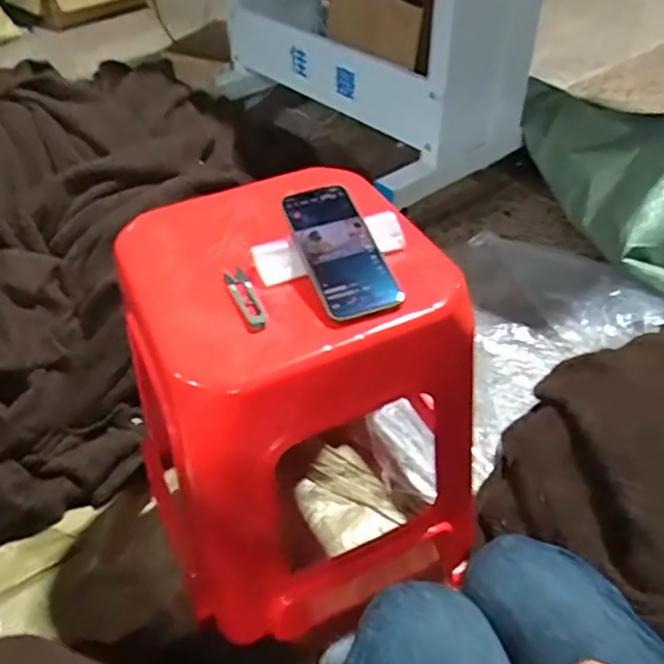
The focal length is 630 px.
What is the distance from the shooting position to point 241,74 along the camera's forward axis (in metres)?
2.023

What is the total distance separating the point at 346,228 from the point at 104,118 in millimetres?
777

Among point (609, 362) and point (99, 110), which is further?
point (99, 110)

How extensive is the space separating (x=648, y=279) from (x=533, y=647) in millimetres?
983

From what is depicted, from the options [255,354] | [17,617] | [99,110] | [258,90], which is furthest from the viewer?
[258,90]

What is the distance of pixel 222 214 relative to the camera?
27.92 inches

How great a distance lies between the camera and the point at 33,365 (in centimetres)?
99.7

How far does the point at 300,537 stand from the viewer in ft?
3.545

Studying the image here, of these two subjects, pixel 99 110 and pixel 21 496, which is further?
pixel 99 110

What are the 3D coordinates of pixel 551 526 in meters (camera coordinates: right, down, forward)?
(0.281, 0.248, 0.804)

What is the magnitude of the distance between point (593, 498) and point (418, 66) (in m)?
1.168

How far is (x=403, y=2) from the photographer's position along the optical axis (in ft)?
5.547

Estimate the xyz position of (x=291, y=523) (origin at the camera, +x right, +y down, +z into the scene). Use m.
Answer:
(-0.068, 0.324, 1.066)

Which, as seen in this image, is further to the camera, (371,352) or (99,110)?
(99,110)

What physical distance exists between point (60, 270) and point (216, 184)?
0.322 meters

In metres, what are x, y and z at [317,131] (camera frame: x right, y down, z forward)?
(-0.047, -0.669, 2.100)

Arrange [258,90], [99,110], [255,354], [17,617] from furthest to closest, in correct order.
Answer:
1. [258,90]
2. [99,110]
3. [17,617]
4. [255,354]

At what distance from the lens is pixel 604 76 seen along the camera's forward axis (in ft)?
7.678

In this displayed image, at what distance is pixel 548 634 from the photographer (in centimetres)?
45.8

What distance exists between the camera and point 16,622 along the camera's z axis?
35.37 inches

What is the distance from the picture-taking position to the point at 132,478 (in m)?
1.021

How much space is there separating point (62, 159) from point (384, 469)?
79.9cm

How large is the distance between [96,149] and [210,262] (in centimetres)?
65.2
